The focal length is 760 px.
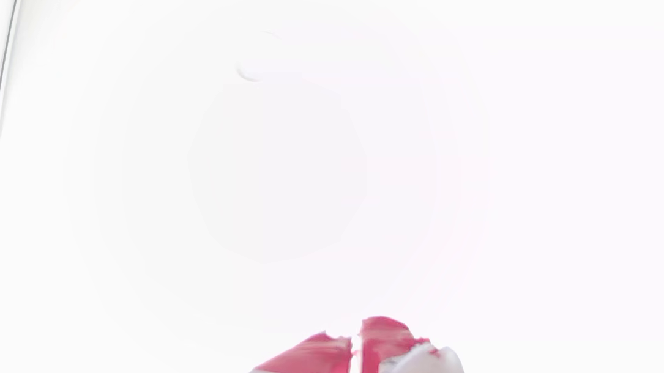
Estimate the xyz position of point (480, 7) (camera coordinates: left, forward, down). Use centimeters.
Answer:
(-6.0, 29.1, -7.2)

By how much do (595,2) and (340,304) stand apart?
16.3 cm

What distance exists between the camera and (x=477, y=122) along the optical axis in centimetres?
28.6

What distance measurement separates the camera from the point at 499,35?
0.952 ft

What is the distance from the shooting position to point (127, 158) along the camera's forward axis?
283 mm

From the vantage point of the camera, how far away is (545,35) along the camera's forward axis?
0.951 feet

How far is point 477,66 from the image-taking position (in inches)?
11.36

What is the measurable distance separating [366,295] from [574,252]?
8.3 centimetres

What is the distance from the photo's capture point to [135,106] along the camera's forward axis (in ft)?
0.935

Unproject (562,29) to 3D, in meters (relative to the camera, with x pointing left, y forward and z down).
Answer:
(-0.095, 0.290, -0.064)

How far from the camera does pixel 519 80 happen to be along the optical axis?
28.8cm

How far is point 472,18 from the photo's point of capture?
0.291m

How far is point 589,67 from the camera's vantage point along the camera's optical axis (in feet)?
0.946

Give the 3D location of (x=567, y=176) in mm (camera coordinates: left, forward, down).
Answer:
(-92, 283, -4)
